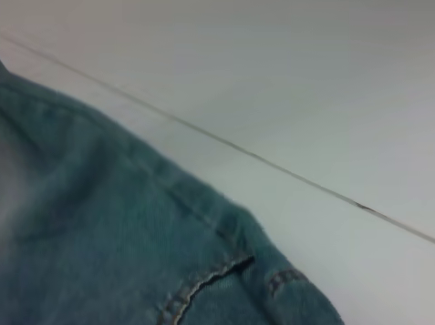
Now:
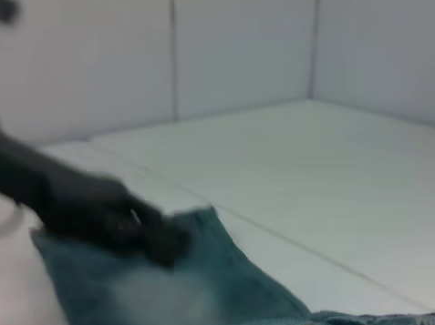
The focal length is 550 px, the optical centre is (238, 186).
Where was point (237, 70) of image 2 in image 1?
out of view
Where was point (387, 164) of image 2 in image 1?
[286, 17]
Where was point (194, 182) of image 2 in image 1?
[63, 55]
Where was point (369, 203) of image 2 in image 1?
[263, 68]
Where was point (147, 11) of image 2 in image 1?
out of view
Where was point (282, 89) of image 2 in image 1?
out of view
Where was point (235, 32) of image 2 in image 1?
out of view
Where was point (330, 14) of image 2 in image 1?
out of view
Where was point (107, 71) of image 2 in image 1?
out of view
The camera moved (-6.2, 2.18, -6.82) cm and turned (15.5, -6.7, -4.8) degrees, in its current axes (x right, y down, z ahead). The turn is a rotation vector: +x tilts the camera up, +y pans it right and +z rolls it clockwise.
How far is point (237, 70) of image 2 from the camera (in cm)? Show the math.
Same point in image 1: out of view, so can't triangulate
Depth ≈ 111.1 cm
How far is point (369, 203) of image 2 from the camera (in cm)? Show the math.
Same point in image 1: (263, 68)
Lens distortion: small
Corrected for the turn = (263, 68) rotated by (-15.5, 6.7, 4.8) degrees = (331, 223)
Shift in x = 331 - 369 = -38 px
Pixels from centre = 331 - 238 = 93 px
Depth = (focal length * move right - pixels from centre * move ahead) / shift = (550 * (-6.2) - 93 * (-6.82)) / (-38) = (-3410 - (-634.26)) / (-38) = -2775.74 / (-38) = 73.0 cm
